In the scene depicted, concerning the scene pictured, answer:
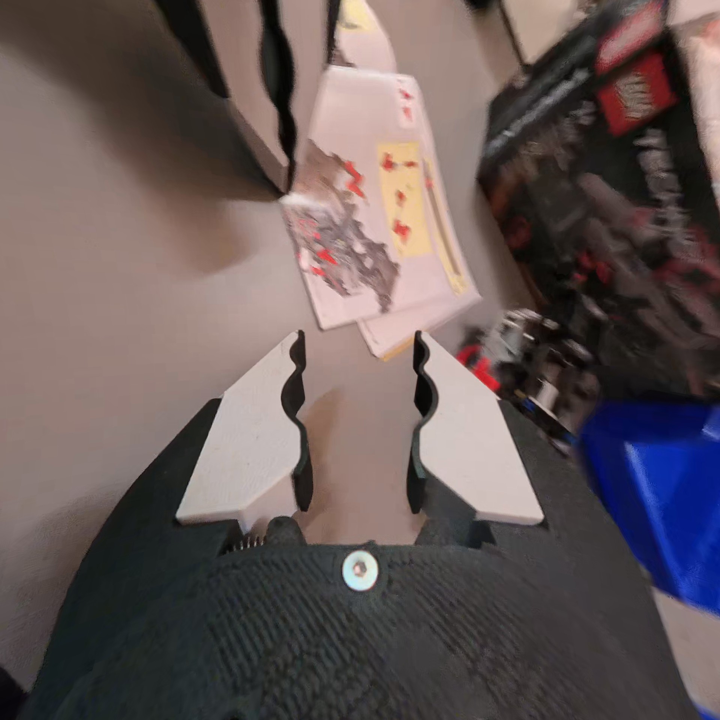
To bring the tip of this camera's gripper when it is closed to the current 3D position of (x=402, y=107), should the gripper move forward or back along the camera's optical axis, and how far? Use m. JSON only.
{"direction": "forward", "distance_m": 0.078}

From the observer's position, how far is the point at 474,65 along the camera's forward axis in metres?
0.299

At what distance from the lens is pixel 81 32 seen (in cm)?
16.2

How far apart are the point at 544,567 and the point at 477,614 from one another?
1.8 cm

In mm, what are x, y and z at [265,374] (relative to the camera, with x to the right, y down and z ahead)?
(-32, 5, 101)

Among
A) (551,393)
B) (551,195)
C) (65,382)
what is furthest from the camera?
(551,195)

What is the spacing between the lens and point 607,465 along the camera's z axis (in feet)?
1.025

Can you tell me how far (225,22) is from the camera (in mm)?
123

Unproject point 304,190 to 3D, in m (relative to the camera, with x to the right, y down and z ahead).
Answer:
(-0.039, -0.119, 0.212)

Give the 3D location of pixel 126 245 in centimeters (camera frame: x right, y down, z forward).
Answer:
(-12.9, -6.3, 16.7)

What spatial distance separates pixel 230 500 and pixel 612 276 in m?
0.318

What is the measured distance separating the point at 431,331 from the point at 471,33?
307mm

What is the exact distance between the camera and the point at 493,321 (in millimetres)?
292

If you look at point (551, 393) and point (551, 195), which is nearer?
point (551, 393)

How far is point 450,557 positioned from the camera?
5.1cm

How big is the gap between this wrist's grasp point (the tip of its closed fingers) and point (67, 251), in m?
0.156

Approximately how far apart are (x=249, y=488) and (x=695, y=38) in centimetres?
33.0

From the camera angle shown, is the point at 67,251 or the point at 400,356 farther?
the point at 400,356

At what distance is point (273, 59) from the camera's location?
6.22 inches

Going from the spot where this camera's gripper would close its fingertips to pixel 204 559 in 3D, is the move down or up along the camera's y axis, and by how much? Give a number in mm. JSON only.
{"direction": "down", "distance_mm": 50}

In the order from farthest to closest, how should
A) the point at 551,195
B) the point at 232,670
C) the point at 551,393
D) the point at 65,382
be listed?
1. the point at 551,195
2. the point at 551,393
3. the point at 65,382
4. the point at 232,670

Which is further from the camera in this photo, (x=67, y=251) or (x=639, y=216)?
(x=639, y=216)

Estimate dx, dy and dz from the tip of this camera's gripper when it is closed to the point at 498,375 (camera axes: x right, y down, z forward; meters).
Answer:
(0.099, 0.026, 0.063)

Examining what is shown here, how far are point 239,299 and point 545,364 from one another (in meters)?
0.204

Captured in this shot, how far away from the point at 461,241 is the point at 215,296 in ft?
0.710

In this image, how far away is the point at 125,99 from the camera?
170mm

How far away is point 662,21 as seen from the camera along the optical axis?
174mm
